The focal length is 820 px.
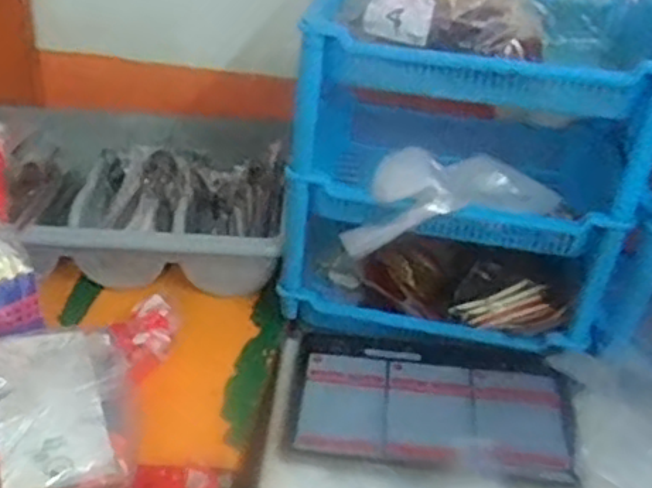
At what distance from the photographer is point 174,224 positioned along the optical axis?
89.6 centimetres

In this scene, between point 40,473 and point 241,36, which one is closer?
point 40,473

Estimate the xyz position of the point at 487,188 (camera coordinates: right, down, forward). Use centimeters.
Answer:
(14.6, -4.9, 80.2)

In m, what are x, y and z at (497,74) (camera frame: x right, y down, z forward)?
(0.130, -0.131, 0.682)

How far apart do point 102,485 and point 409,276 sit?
1.455ft

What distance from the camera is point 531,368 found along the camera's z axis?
30.74 inches

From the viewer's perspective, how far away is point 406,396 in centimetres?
75.5

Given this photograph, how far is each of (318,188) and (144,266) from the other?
0.749 feet

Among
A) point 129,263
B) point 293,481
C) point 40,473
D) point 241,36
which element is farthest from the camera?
point 241,36

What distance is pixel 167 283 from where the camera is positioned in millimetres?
868

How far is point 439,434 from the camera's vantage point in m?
0.717

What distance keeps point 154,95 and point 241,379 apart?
0.441 meters

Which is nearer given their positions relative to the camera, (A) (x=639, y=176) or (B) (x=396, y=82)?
(B) (x=396, y=82)

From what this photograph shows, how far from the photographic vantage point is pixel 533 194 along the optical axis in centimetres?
80.2

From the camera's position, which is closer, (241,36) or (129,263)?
(129,263)

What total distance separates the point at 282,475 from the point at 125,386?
155 millimetres

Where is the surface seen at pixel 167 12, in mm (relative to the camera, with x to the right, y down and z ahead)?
(-203, -293, 1049)

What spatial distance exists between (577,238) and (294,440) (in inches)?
11.72

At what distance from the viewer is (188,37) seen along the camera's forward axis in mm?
1068

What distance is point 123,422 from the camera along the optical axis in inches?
23.33

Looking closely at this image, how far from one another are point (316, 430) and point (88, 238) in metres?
0.309

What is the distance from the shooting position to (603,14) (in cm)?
79.0

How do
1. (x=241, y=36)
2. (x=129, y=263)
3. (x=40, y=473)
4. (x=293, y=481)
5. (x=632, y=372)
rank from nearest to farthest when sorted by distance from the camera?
(x=40, y=473) → (x=293, y=481) → (x=632, y=372) → (x=129, y=263) → (x=241, y=36)
